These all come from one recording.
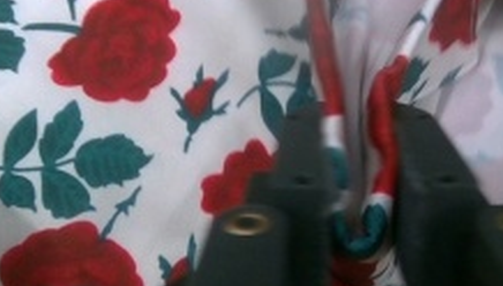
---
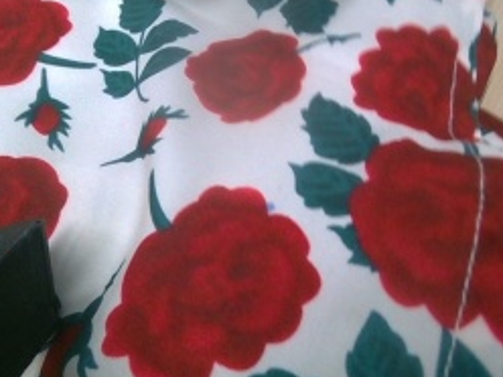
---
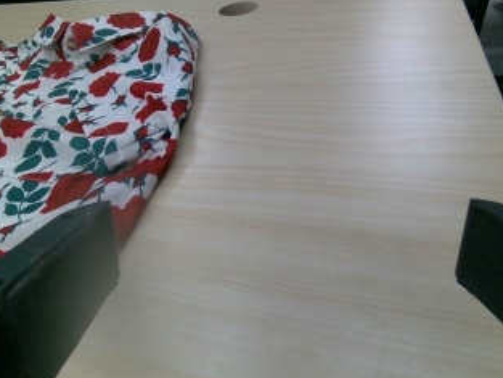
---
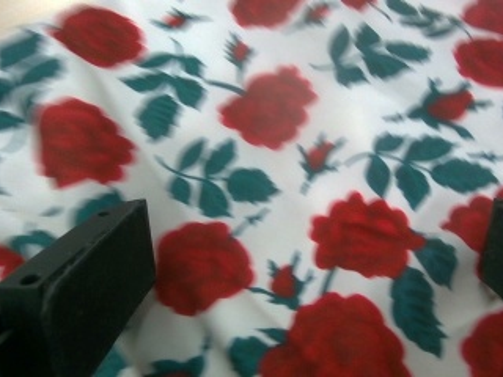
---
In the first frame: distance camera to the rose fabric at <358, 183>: 9.4 cm
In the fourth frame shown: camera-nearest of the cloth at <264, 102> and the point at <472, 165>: The point at <472, 165>
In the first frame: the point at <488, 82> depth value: 13.7 cm
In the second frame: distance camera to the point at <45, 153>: 10.3 cm
